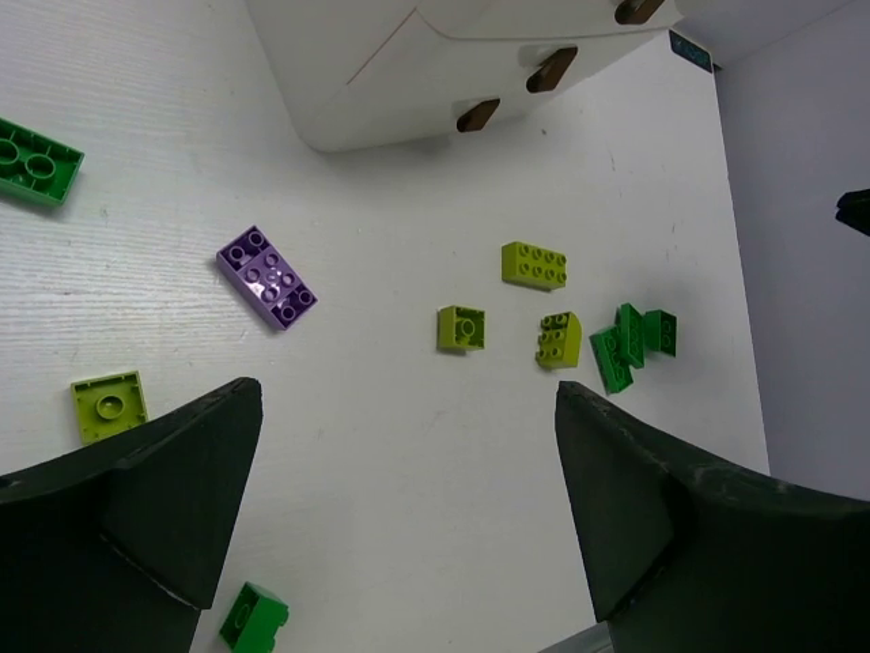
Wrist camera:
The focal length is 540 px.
Taking its longest dimension, the purple lego measures about 63 mm.
For the purple lego, the width is 35 mm.
The real width of the larger yellow-green brick at (530,265) is roughly 37 mm.
In this image, the depth of the larger yellow-green brick at (530,265) is roughly 476 mm.
Judging by eye, the purple lego is 337 mm from the camera.
